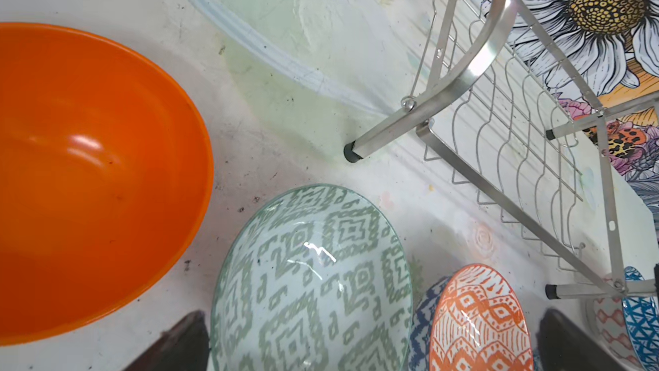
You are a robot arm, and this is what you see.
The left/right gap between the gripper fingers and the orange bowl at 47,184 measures 15.8 centimetres left.
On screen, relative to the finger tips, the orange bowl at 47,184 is higher.
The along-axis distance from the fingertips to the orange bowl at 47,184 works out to 7.9 centimetres.
